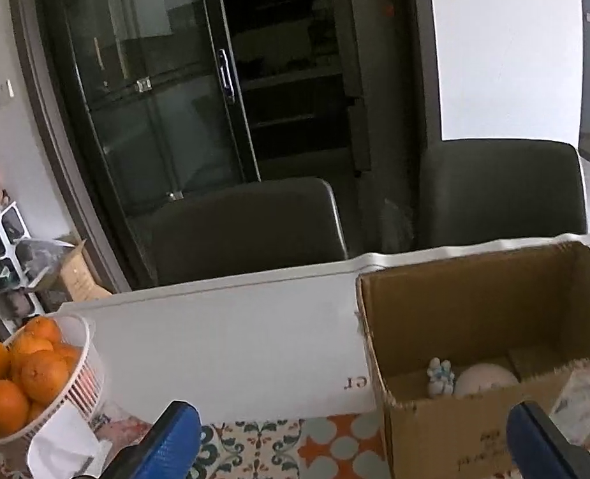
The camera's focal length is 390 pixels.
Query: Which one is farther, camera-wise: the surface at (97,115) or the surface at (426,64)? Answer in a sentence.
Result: The surface at (97,115), it's more distant.
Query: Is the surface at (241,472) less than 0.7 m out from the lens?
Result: Yes
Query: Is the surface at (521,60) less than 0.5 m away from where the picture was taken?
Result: No
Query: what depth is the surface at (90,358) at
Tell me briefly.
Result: Around 0.49 m.
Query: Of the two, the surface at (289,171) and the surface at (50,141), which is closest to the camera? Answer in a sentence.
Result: The closer one is the surface at (50,141).
